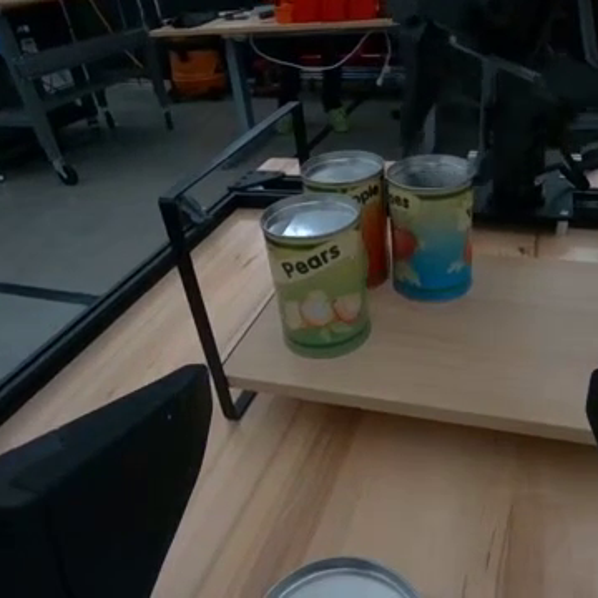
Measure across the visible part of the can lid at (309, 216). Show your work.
Real size ≈ 6.5 cm
Edge pixels: (263, 216), (357, 216)
Size in the image = 357 − 263 = 94 px
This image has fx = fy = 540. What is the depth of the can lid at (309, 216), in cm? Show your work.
Distance from the camera = focal length × real size ÷ size in the image = 540 × 6.5 ÷ 94 = 37.3 cm
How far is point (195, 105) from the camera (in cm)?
479.1
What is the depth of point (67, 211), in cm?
300.5
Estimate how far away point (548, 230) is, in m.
0.617
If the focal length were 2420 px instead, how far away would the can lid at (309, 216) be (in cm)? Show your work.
Distance from the camera = focal length × real size ÷ size in the image = 2420 × 6.5 ÷ 94 = 167.3 cm
